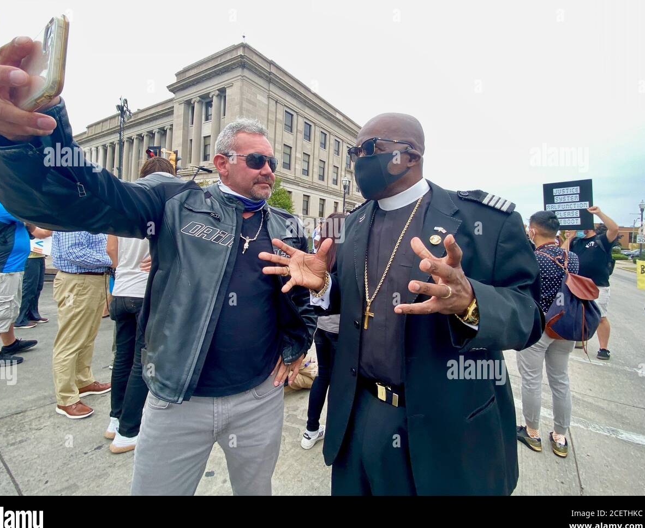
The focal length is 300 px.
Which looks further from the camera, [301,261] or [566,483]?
[566,483]

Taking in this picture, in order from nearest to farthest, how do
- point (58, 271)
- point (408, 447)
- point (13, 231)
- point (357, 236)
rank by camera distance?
point (408, 447), point (357, 236), point (58, 271), point (13, 231)

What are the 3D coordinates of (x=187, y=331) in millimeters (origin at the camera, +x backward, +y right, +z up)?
(-1540, -686, -341)

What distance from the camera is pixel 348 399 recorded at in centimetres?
160

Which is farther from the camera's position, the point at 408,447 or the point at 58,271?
the point at 58,271

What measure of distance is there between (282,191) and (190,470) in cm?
2583

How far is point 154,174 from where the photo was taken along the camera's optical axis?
1.88 meters

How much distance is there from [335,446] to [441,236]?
1.20 m

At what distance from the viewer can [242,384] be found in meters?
1.67

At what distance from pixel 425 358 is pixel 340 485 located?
2.80 feet

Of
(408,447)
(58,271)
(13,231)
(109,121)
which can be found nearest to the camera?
(408,447)

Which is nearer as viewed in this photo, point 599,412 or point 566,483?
point 566,483

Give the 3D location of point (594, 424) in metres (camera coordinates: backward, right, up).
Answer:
(-3.58, 3.07, -1.80)

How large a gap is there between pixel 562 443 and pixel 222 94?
3399cm

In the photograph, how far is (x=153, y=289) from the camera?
5.46ft

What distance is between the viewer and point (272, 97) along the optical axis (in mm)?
30138

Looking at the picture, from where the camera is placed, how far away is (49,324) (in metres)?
5.89

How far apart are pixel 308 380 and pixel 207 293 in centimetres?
269

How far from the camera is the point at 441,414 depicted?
139cm

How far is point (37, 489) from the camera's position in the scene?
2223 mm

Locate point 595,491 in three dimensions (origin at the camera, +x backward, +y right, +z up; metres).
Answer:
(-2.58, 2.20, -1.83)

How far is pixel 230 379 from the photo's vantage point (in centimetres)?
164

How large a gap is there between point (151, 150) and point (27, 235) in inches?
83.2
